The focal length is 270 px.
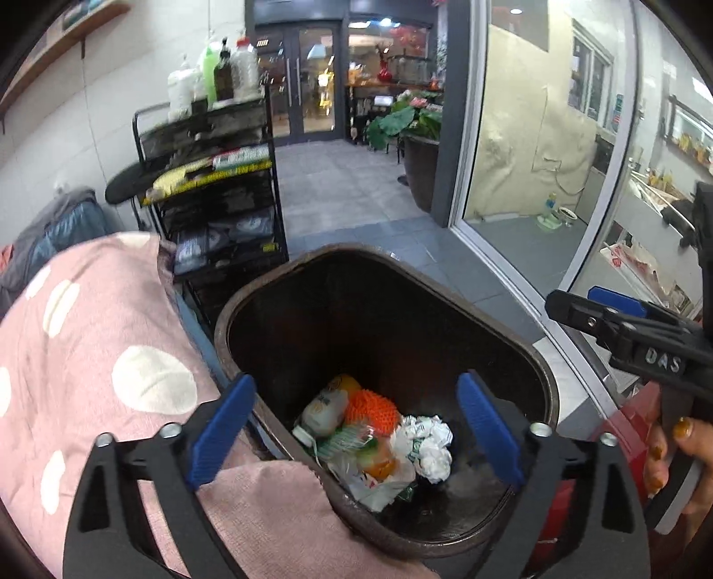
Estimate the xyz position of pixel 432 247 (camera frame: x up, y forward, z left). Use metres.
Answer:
(0.284, 1.452, -0.410)

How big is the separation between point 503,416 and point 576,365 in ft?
3.844

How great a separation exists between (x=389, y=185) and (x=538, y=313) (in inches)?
72.08

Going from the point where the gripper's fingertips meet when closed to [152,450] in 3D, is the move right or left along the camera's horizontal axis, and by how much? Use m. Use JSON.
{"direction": "left", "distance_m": 0.058}

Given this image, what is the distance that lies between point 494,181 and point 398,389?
147.4 cm

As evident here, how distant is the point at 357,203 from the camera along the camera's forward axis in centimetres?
210.4

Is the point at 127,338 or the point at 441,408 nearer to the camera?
the point at 127,338

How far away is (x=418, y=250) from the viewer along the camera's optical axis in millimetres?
1437

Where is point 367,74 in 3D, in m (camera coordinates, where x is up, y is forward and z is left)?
(3.311, 3.033, -0.141)

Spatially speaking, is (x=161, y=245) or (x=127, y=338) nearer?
(x=127, y=338)

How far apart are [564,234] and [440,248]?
102.1 centimetres

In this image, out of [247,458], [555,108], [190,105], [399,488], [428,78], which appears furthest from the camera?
[428,78]

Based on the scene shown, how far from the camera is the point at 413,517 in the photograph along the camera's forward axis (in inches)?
11.77

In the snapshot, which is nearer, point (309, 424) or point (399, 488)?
point (399, 488)

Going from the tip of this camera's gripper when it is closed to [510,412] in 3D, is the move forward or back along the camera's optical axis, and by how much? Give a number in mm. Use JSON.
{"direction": "back", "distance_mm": 56}

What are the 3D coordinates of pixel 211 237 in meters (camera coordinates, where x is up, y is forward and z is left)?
(0.171, 0.671, 0.407)

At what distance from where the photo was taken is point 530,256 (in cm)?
127.8

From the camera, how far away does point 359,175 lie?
2577 millimetres

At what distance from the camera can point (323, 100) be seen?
10.891 ft

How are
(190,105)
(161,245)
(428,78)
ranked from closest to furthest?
(161,245) < (190,105) < (428,78)

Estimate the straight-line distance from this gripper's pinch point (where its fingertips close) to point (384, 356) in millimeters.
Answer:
276

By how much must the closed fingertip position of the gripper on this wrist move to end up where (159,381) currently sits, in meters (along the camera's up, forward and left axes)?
(-0.021, 0.014, 0.135)

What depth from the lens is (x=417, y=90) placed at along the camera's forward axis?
10.396 ft

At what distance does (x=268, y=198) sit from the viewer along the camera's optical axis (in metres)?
0.696

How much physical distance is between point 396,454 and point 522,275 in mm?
1139

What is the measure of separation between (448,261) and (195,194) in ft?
3.880

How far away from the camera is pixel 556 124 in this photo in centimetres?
116.4
